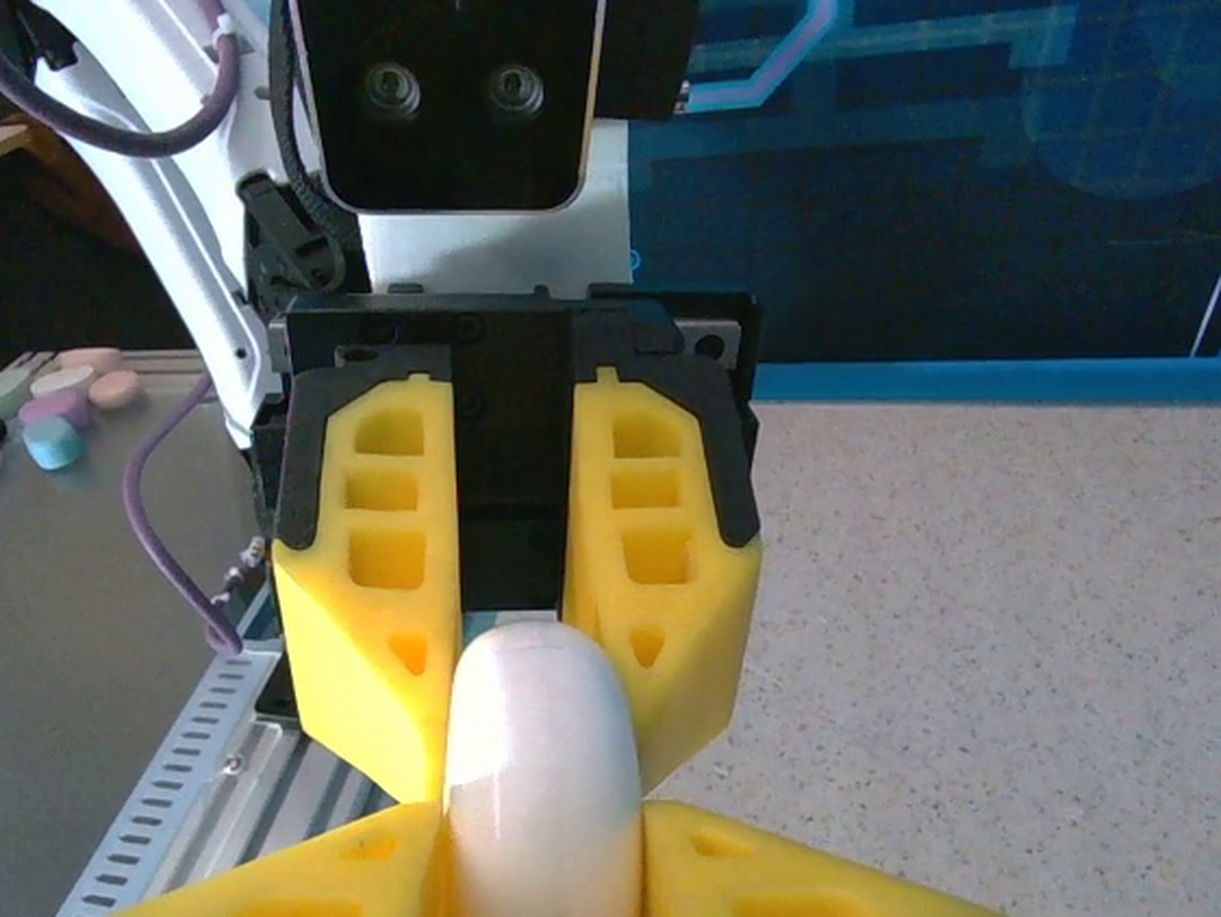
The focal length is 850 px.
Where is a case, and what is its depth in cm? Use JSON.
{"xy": [544, 761], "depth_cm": 8.4}
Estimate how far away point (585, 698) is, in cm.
8.9
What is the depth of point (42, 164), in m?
1.860
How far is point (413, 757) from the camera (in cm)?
10.5
